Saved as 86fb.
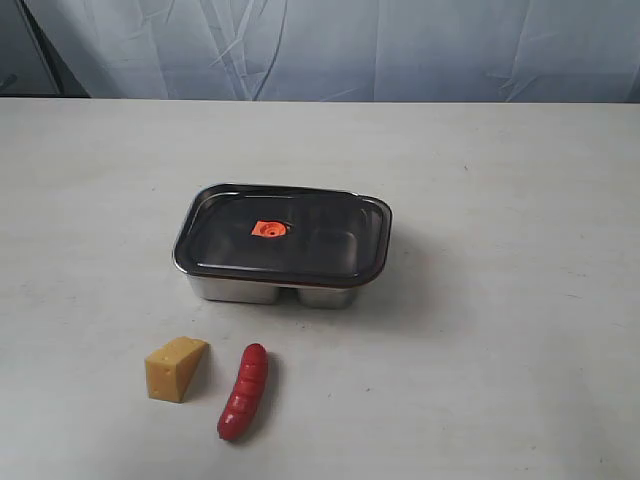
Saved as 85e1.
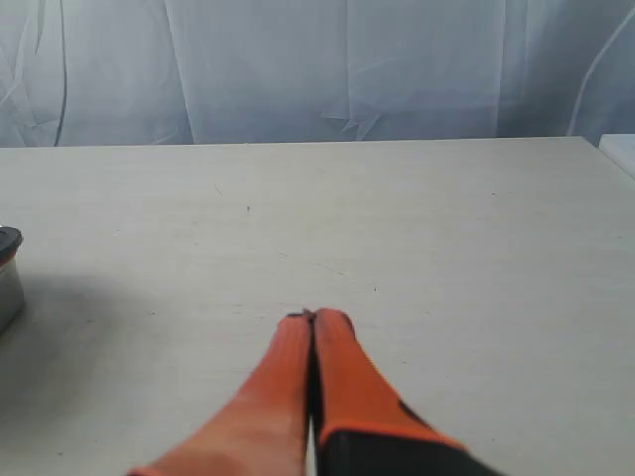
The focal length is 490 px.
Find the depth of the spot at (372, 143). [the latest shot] That's 68.8 centimetres.
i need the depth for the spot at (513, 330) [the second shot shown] I'd estimate 36.6 centimetres.
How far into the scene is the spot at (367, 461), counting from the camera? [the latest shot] Close to 6.2 centimetres.
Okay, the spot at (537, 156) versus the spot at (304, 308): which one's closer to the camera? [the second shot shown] Closer: the spot at (304, 308)
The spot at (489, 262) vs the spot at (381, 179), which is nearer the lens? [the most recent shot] The spot at (489, 262) is nearer.
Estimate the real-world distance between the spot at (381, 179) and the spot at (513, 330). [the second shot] My estimate is 26.6 centimetres.
